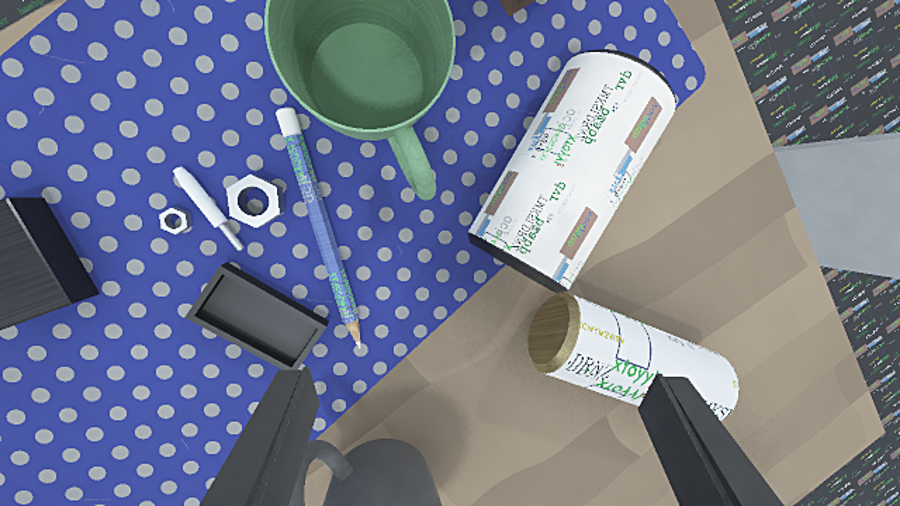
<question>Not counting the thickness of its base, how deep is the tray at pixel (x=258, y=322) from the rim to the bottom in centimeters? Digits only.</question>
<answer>0.8</answer>
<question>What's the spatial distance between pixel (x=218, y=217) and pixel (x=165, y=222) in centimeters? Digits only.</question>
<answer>2.8</answer>
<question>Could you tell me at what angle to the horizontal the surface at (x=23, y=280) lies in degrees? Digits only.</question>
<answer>0</answer>
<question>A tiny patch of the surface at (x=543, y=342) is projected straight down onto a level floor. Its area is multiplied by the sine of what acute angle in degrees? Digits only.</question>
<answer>0</answer>
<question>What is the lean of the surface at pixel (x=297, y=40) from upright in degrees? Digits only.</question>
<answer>5</answer>
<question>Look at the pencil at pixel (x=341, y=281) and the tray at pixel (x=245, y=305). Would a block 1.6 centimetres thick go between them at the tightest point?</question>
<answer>no</answer>
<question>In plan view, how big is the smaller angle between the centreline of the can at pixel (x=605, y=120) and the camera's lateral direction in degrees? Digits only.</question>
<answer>59</answer>
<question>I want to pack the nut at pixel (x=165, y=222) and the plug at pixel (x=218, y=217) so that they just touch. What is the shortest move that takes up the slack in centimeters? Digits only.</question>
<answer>0.7</answer>
